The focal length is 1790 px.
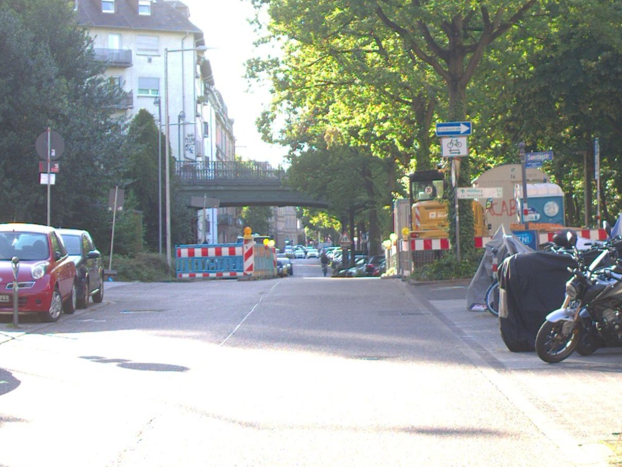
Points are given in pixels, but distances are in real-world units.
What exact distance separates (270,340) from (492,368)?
4506mm

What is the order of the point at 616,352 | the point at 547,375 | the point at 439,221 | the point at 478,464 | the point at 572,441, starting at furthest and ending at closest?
the point at 439,221, the point at 616,352, the point at 547,375, the point at 572,441, the point at 478,464

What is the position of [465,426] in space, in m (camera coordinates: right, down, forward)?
(1.14, 1.41, 13.15)

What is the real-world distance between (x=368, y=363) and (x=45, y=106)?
3939cm

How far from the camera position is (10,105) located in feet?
187

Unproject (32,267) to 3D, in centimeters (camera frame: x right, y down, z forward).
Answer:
(-414, 49, 2680)

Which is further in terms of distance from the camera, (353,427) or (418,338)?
(418,338)

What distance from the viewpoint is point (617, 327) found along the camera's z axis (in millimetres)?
18445

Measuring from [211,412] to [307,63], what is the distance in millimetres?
41444

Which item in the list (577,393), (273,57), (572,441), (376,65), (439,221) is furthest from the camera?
(273,57)

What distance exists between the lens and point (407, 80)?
5206 centimetres

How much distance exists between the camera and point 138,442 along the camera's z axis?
12041 millimetres

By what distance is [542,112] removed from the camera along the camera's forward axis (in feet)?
231

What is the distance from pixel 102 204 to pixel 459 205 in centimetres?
1900

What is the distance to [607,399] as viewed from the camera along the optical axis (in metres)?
15.2

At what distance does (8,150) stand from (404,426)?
44923 mm

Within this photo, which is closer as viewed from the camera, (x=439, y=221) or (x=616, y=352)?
(x=616, y=352)

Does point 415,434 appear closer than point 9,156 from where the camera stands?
Yes

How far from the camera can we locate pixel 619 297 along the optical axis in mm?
18229

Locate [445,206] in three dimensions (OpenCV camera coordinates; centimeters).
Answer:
(348, -69, 4634)

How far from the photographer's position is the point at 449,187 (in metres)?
46.6

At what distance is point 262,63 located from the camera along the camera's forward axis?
55.4 m

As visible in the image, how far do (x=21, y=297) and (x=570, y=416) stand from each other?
51.0 feet
